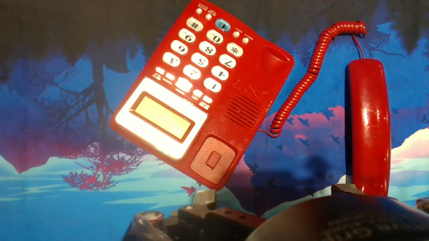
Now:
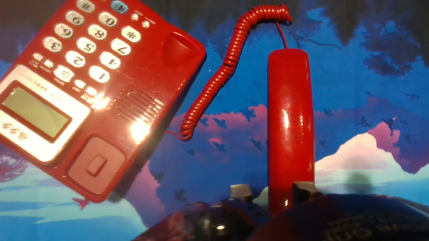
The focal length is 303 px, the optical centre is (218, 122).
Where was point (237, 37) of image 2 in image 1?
[320, 49]
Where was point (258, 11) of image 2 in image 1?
[339, 26]
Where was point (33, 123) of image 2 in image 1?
[164, 127]
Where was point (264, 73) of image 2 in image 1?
[341, 78]
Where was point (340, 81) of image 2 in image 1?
[405, 85]
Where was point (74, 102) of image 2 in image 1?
[195, 108]
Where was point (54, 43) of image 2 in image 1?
[172, 59]
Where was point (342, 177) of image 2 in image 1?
[407, 165]
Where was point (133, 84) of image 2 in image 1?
[239, 92]
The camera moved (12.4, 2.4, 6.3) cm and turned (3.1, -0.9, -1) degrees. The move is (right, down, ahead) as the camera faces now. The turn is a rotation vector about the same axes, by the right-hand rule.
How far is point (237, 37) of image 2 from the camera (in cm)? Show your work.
Match in image 1: (320, 49)
Lens distortion: small
Corrected for the turn = (320, 49) rotated by (-3.1, 0.9, 1) degrees = (325, 68)
Parallax in x = 325 - 237 = 88 px
Pixels from centre = 325 - 218 = 107 px
Depth = (focal length * move right - pixels from centre * move ahead) / parallax = (303 * 12.4 - 107 * 6.3) / 88 = (3757.2 - 674.1) / 88 = 3083.1 / 88 = 35.0 cm
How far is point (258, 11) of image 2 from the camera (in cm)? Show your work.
Match in image 1: (339, 26)
Lens distortion: small
Corrected for the turn = (339, 26) rotated by (-3.1, 0.9, 1) degrees = (344, 45)
Parallax in x = 344 - 258 = 86 px
Pixels from centre = 344 - 218 = 126 px
Depth = (focal length * move right - pixels from centre * move ahead) / parallax = (303 * 12.4 - 126 * 6.3) / 86 = (3757.2 - 793.8) / 86 = 2963.4 / 86 = 34.5 cm
